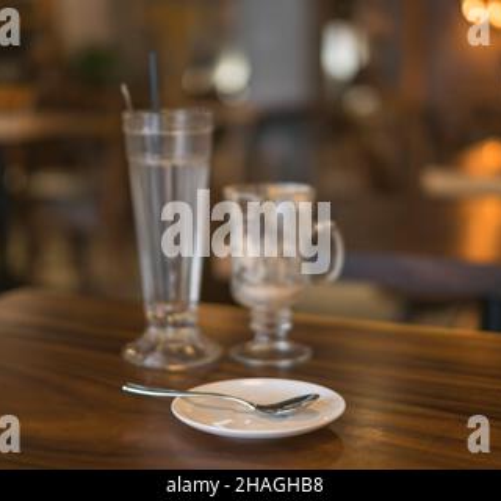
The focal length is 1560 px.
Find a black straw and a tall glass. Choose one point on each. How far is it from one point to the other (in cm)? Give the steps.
Black straw: pixel (154, 80), depth ≈ 124.7 cm
Tall glass: pixel (166, 276), depth ≈ 123.4 cm
Gap in the image plane ≈ 15.6 cm
Depth gap = 124.7 − 123.4 = 1.3 cm
Straight-line distance = √(gap in the image plane² + depth gap²) = √(15.6² + 1.3²) = 15.7 cm
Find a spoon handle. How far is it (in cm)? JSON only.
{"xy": [179, 393], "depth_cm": 110.5}
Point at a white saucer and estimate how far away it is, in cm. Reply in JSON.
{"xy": [252, 420], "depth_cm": 107.8}
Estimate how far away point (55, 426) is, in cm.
107.4
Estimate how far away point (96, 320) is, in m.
1.353
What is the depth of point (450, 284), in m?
1.593
